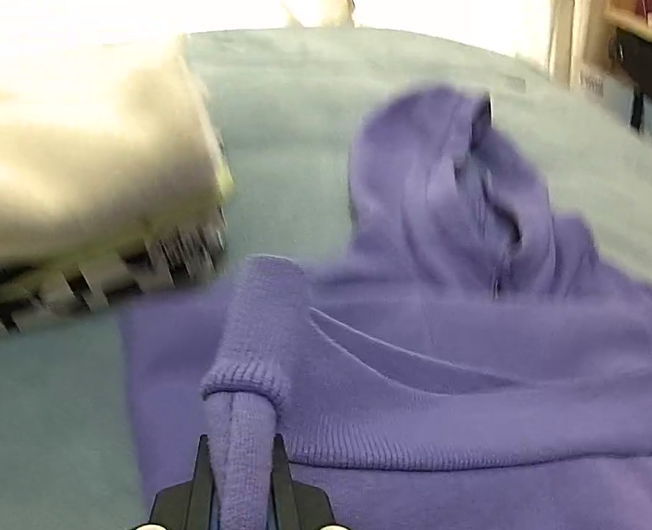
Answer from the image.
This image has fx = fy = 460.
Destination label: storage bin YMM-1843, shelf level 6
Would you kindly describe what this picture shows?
A gripper holds the ribbed edge of a purple hooded garment lying on a pale green surface, with a folded pile of fabric to the left.
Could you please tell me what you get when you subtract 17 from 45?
Subtracting 17 from 45 gives 28.
How far does the camera sit from the surface at <531, 72> in inches? Round it. Write numbers in words.
thirty-eight inches
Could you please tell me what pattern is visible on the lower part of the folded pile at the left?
Black and white checks
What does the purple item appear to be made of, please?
Soft knit fabric
Tell me which of the hood at <450, 180> and the surface at <83, 457> is more distant from the lens.
the hood at <450, 180>
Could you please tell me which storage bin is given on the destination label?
The storage bin is YMM-1843.
Is the surface at <573, 262> less than 30 inches away from where the picture was taken?
yes
